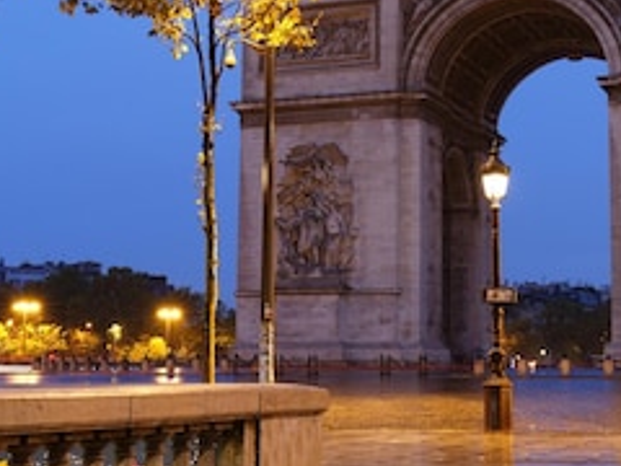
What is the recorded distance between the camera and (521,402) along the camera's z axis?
28.3 meters

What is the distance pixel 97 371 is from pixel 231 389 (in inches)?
2208

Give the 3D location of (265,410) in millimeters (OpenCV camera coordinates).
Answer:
(-231, 921, 7296)

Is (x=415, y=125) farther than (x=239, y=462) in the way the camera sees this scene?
Yes

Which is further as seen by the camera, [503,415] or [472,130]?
[472,130]

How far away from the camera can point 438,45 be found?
4262cm

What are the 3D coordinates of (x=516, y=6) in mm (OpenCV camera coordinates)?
(6435, -7082, 43086)

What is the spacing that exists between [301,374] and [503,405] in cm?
2090

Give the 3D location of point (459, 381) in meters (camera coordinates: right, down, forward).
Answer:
(3.94, 3.93, 36.66)

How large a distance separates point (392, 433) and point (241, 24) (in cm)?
678

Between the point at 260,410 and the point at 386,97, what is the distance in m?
35.2

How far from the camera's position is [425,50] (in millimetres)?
42343

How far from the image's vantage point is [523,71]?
50938 mm

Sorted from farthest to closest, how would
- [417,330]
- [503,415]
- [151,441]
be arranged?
[417,330], [503,415], [151,441]

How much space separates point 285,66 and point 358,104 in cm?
295

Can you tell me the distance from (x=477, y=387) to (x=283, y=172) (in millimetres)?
11958

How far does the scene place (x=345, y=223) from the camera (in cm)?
4246

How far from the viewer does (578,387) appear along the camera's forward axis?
3487cm

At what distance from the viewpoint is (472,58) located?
152 ft

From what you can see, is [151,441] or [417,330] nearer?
[151,441]

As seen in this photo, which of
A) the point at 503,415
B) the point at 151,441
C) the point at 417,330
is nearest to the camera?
the point at 151,441

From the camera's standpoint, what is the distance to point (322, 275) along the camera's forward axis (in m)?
42.6

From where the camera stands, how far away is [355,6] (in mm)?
43392
